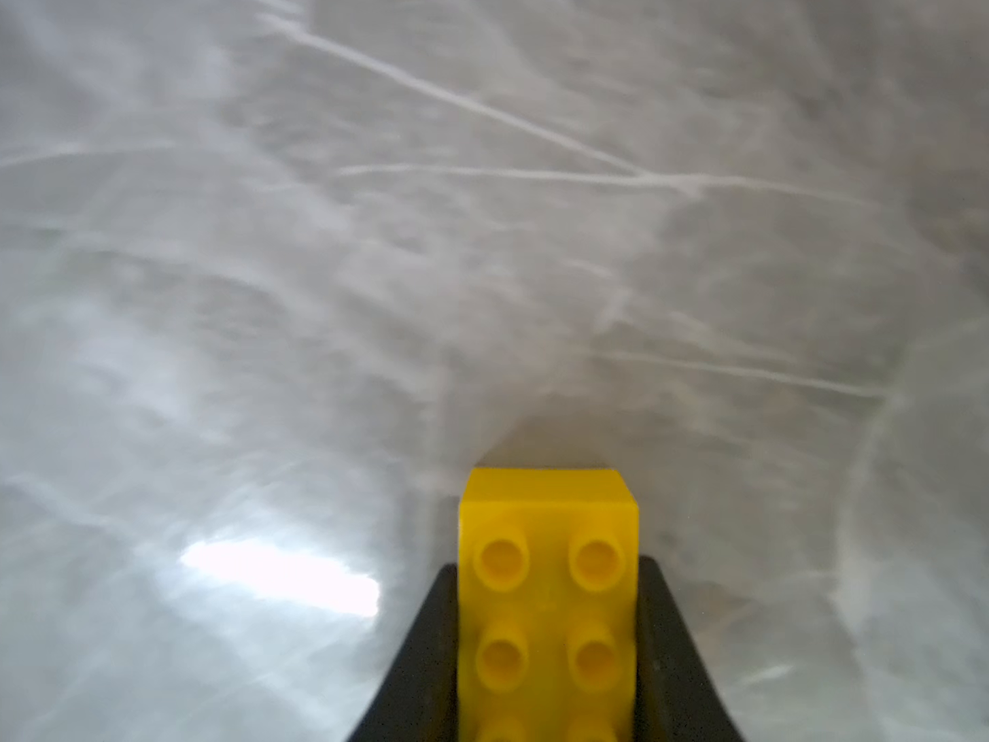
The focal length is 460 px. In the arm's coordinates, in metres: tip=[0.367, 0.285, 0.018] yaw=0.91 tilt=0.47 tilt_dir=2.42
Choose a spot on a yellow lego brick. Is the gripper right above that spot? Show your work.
Yellow lego brick: at (546, 513)
Going straight down, the gripper lands at: (523, 593)
Gap right in the image ≈ 0.003 m
Gap up in the image ≈ 0.020 m
Image right, in the arm's axes = (cos(yaw), sin(yaw)) = (cos(0.91), sin(0.91)) = (0.614, 0.790)
Image up, in the arm's axes = (-sin(yaw), cos(yaw)) = (-0.790, 0.614)
Move = gap right · image right + gap up · image up = 0.003 · (0.614, 0.790) + 0.020 · (-0.790, 0.614) = (-0.014, 0.015) m
Target = tip + move = (0.367, 0.285) + (-0.014, 0.015) = (0.353, 0.300) m
Length of the move = √((-0.014)² + 0.015²) = 0.021 m
Lined up (within 0.02 m)? 0.021 ≥ 0.02, so no
